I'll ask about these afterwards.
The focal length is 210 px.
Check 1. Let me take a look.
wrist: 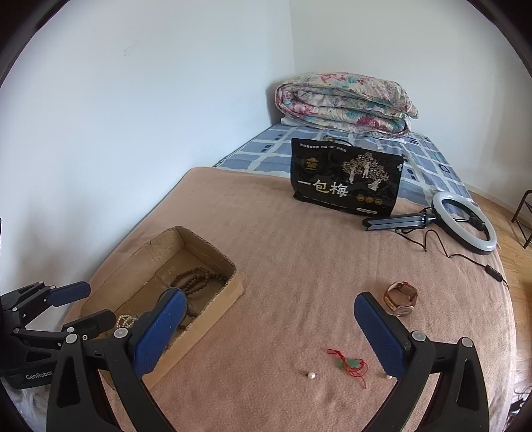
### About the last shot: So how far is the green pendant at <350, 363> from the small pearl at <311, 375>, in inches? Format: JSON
{"value_in": 2.2}

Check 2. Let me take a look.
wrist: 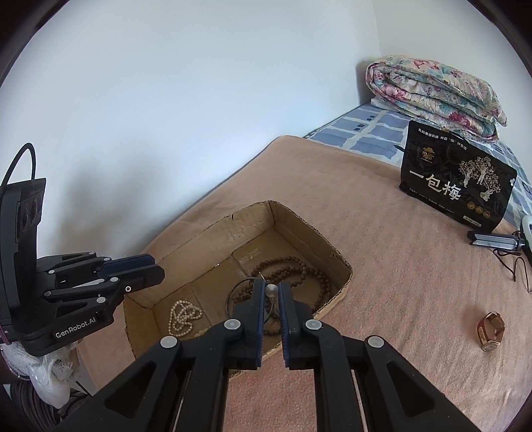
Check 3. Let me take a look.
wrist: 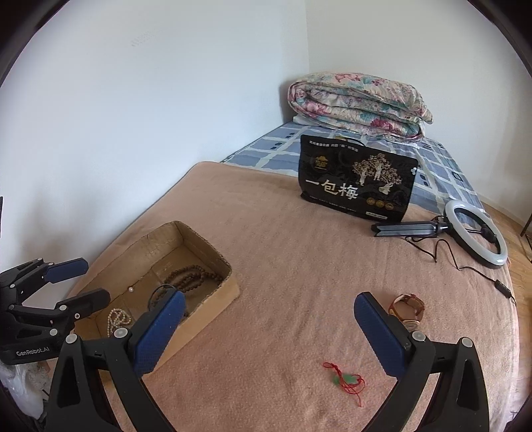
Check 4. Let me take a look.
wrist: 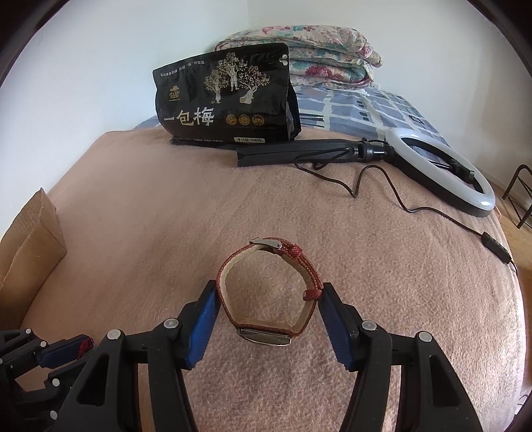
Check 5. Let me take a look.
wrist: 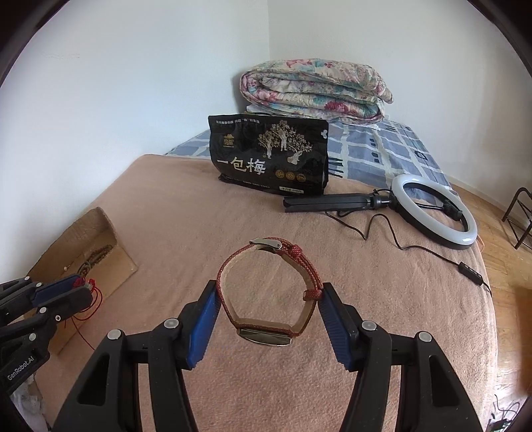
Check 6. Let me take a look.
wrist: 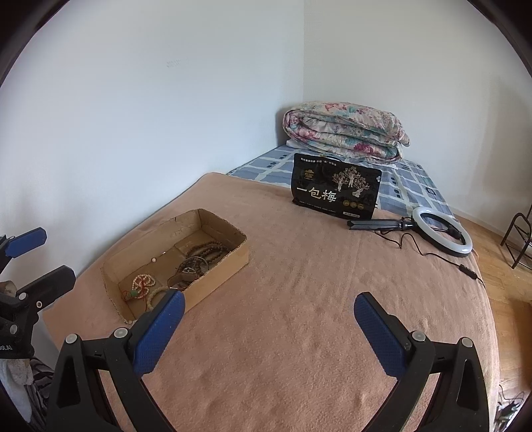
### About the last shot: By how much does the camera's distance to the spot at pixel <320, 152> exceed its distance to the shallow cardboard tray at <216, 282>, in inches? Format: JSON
{"value_in": 30.3}

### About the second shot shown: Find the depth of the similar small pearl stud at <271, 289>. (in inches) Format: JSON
{"value_in": 4.9}

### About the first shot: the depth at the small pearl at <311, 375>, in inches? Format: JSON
{"value_in": 8.2}

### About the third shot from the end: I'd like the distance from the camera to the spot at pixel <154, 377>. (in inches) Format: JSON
{"value_in": 1.8}

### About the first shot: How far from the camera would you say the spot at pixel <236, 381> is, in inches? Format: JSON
{"value_in": 8.3}

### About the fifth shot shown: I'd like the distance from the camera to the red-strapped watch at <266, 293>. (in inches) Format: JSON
{"value_in": 9.9}

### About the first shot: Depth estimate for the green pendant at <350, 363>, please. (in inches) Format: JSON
{"value_in": 8.4}

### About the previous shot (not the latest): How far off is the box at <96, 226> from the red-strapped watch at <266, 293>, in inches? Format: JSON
{"value_in": 14.3}

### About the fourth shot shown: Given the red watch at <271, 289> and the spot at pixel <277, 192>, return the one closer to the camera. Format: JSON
{"value": "red watch at <271, 289>"}

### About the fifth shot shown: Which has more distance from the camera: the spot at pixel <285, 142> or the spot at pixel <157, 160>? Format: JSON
{"value": "spot at pixel <157, 160>"}

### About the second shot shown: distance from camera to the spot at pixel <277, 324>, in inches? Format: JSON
{"value_in": 8.9}

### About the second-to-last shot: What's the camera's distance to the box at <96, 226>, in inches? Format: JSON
{"value_in": 12.2}

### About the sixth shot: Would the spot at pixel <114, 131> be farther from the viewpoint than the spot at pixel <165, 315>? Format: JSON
{"value": true}

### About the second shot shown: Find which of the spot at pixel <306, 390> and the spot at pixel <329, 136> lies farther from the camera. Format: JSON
{"value": "spot at pixel <329, 136>"}

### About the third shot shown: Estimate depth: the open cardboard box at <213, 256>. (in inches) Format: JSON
{"value_in": 11.5}

